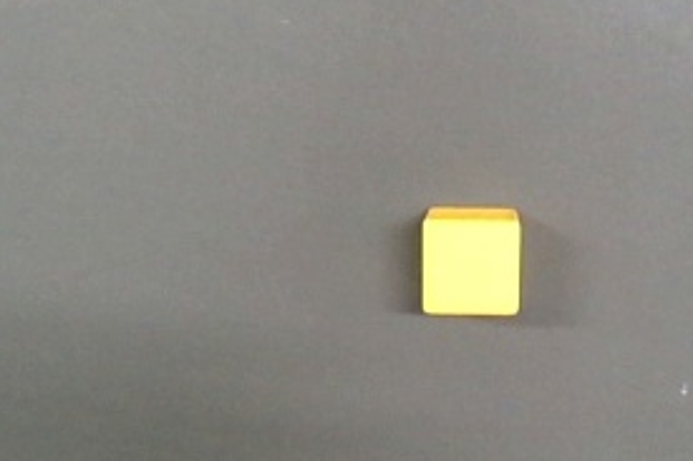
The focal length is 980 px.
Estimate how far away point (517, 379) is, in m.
0.565
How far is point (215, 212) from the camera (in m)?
0.560
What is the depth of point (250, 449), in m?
0.580
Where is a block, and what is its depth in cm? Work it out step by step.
Pixel: (467, 243)
Edges: (422, 261), (520, 261)
Size in the image = 520 - 422 = 98 px
Physical size ≈ 5.1 cm
Depth = focal length · physical size / size in the image = 980 · 5.1 / 98 = 51.0 cm
